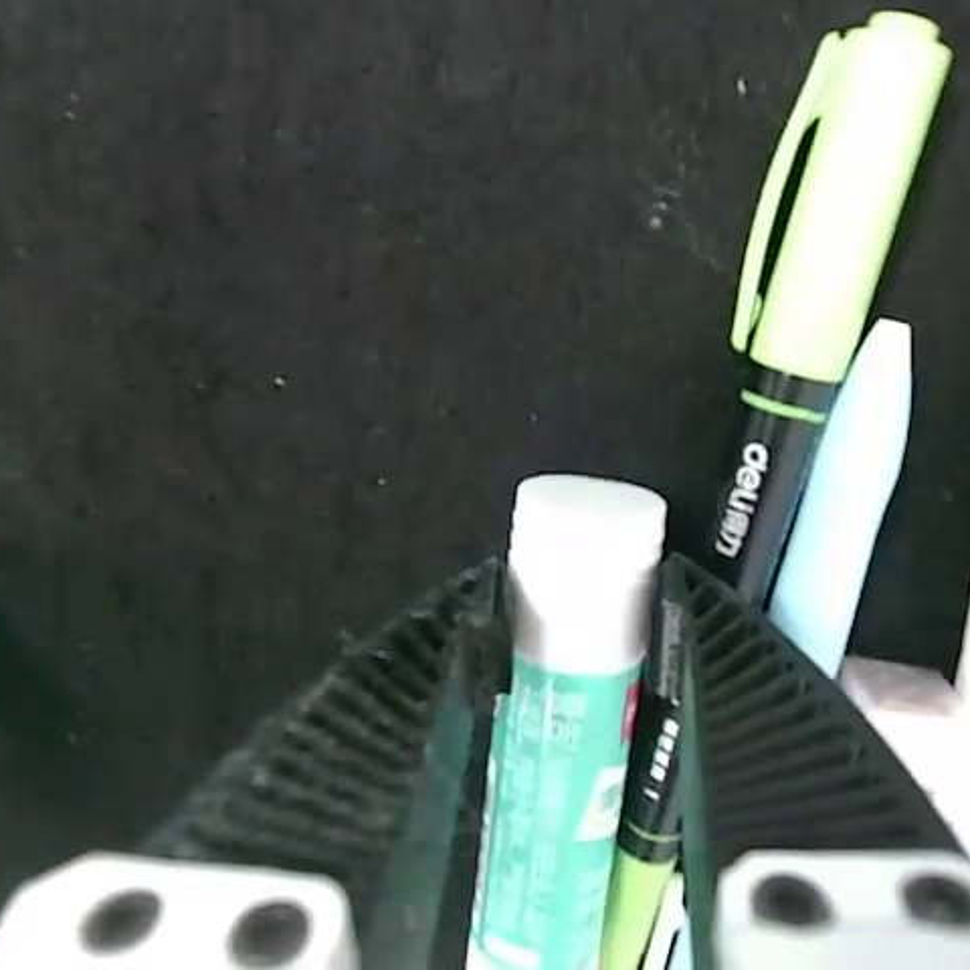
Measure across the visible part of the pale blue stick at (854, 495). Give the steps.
Physical size ≈ 1.1 cm
Edges: (810, 482), (885, 505)
Size in the image = √((885 - 810)² + (505 - 482)²) = 78 px
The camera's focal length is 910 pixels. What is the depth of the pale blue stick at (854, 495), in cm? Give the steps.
Distance from the camera = focal length × physical size / size in the image = 910 × 1.1 / 78 = 12.8 cm
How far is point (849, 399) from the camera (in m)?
0.125
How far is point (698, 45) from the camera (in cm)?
11.8
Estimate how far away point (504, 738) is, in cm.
13.0
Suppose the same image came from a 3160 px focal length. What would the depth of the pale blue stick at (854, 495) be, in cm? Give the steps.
Distance from the camera = focal length × physical size / size in the image = 3160 × 1.1 / 78 = 44.6 cm
